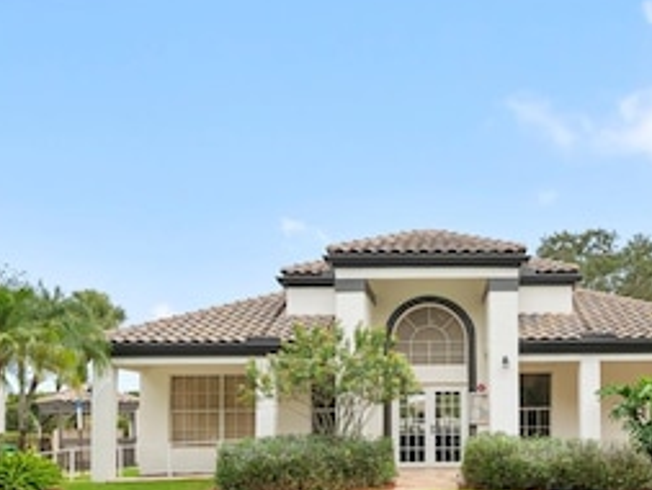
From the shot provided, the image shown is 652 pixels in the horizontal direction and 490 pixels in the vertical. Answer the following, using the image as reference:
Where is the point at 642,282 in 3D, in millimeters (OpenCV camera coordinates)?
(18659, 2198, 43800)

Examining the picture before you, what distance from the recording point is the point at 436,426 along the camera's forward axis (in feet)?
67.6

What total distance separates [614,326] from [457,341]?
13.9 feet

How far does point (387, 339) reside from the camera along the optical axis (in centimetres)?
1775

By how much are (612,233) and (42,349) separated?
124 feet

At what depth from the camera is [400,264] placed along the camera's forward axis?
1948 cm

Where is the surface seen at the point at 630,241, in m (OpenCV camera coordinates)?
(18.64, -0.22, 45.93)

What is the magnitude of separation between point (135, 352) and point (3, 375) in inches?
114

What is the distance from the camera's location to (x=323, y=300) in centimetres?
2226

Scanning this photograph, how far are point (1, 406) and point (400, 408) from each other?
72.2 ft

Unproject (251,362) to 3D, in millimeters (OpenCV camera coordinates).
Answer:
(-1590, 2669, 17648)

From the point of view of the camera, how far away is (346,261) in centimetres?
1950

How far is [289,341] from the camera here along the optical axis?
704 inches

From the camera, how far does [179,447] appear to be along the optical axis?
21.6 meters

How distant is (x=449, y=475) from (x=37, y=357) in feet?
31.8

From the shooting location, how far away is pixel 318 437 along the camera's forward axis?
55.6 ft

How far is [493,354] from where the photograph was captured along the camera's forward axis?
62.1 ft
